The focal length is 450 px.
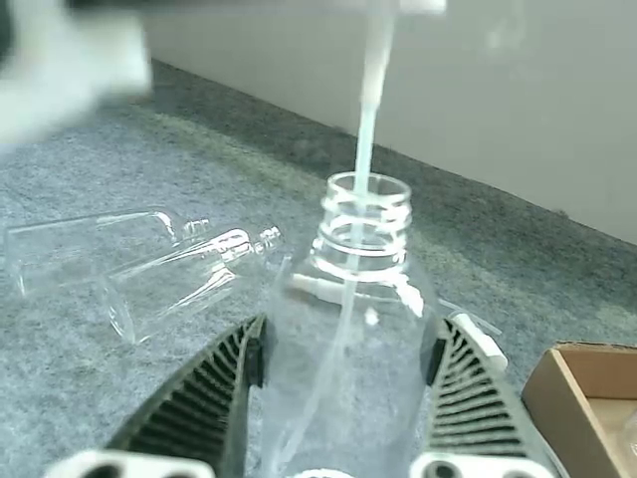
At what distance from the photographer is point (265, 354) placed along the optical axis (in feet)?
0.41

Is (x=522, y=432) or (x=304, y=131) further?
(x=304, y=131)

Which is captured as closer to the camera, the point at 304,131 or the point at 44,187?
the point at 44,187

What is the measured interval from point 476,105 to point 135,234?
0.32 meters

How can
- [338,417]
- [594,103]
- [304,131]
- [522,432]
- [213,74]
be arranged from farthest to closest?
[213,74] → [304,131] → [594,103] → [338,417] → [522,432]

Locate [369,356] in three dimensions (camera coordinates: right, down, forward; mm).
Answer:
(10, 30, 115)

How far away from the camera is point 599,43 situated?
360mm

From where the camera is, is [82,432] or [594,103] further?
[594,103]

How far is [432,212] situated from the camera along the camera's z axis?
0.40 m

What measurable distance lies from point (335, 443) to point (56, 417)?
0.507ft

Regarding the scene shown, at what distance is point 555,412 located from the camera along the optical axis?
22.5cm

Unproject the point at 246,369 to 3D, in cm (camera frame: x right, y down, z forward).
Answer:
(-2.1, 3.2, 11.1)

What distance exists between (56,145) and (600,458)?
1.459 feet

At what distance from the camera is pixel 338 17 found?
457 mm

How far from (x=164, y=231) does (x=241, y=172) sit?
0.349 feet

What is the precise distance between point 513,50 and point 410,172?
0.14 m

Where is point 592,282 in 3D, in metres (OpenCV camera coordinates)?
(0.208, 0.034, 0.357)

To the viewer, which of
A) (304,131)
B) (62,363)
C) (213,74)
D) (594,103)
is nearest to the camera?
(62,363)

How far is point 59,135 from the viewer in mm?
407

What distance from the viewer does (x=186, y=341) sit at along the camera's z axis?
0.827ft

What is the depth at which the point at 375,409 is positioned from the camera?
4.75 inches

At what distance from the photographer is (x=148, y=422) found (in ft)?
0.28

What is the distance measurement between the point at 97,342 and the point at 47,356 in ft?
0.08
